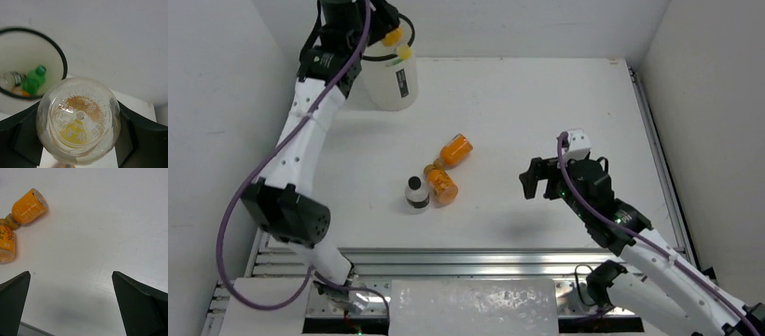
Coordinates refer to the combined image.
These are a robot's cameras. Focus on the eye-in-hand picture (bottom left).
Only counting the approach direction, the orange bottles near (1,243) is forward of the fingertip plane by 0.152 meters.
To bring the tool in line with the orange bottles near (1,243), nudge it left.
